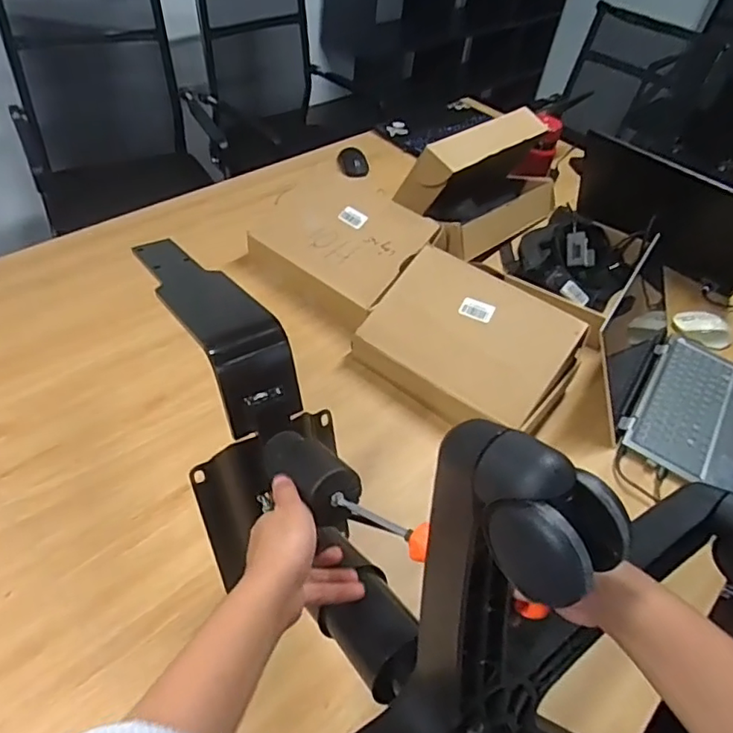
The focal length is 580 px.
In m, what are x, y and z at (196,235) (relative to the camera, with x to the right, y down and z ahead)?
(-0.333, -0.256, 1.128)

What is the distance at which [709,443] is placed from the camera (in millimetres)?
919

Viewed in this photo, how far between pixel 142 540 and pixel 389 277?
558mm

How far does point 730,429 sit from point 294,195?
915mm

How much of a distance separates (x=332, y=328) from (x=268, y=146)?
107.1 cm

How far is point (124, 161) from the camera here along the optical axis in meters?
2.135

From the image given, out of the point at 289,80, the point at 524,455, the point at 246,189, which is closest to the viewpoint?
the point at 524,455

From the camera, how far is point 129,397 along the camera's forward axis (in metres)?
0.890

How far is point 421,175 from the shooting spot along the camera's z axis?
1.027m

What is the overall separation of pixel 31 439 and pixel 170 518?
0.244 metres

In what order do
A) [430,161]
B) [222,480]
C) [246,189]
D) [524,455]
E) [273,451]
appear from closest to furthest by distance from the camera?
[524,455] < [273,451] < [222,480] < [430,161] < [246,189]

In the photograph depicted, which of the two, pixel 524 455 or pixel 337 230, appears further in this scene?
pixel 337 230

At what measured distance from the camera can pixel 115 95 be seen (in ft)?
6.545

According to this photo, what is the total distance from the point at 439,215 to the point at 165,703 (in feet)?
3.059

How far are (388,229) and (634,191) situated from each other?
57.7 cm

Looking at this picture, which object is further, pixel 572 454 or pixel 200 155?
pixel 200 155

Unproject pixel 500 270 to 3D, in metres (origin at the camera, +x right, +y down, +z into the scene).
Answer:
(0.251, -0.179, 1.080)

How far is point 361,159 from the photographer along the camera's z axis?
1.455 m

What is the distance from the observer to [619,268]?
47.39 inches

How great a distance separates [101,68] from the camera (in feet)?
6.303

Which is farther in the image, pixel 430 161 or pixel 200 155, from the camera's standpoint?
pixel 200 155

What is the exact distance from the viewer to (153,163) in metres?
2.127

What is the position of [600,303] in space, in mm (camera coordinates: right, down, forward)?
(435, -117, 1071)
